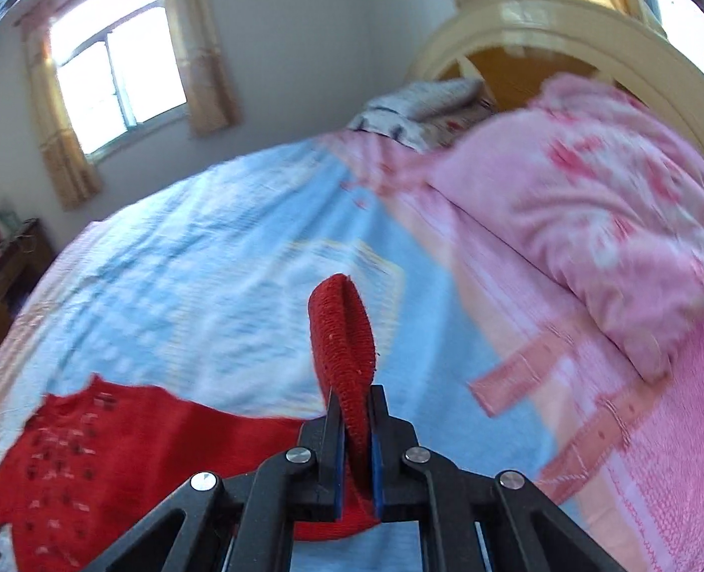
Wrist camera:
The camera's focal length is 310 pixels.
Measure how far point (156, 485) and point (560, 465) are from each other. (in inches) 15.1
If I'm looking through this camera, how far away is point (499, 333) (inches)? 12.2
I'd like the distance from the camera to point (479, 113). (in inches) 33.9
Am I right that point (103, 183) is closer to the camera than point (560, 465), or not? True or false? False
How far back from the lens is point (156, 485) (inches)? 8.4
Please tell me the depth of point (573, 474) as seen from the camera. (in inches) 6.9
